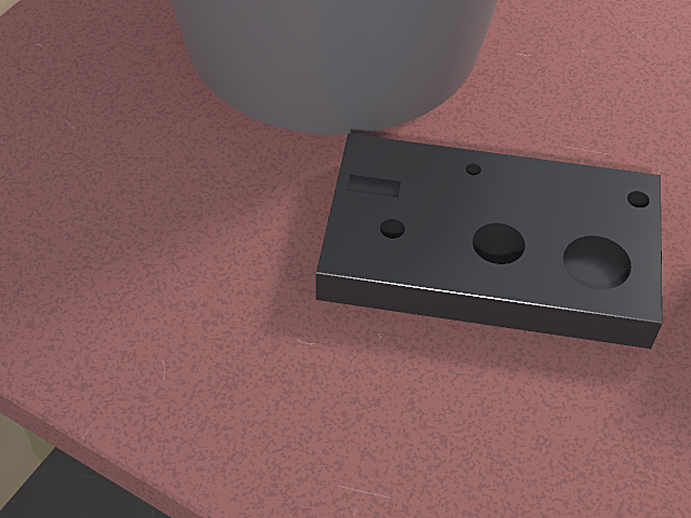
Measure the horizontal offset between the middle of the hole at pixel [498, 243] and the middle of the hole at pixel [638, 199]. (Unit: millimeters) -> 88mm
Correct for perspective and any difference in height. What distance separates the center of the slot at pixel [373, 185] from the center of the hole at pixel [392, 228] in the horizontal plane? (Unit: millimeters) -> 33mm
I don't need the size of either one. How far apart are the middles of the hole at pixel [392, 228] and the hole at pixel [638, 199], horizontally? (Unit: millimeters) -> 141mm
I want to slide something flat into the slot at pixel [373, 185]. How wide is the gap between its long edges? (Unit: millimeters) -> 12mm
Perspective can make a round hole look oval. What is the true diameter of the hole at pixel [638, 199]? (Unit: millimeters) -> 13mm
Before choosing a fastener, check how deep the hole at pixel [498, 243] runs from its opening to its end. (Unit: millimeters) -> 21mm
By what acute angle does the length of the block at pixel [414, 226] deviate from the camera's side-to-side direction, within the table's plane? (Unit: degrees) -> 9 deg
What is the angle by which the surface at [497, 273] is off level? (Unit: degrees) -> 0 deg
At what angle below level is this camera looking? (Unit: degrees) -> 53 deg
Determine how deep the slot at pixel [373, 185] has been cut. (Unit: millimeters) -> 3mm
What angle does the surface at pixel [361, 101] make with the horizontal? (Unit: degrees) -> 82 deg
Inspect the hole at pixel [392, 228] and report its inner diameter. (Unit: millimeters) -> 14mm
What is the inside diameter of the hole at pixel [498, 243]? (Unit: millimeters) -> 29mm
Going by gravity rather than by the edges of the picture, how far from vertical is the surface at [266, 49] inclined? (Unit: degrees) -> 7 deg
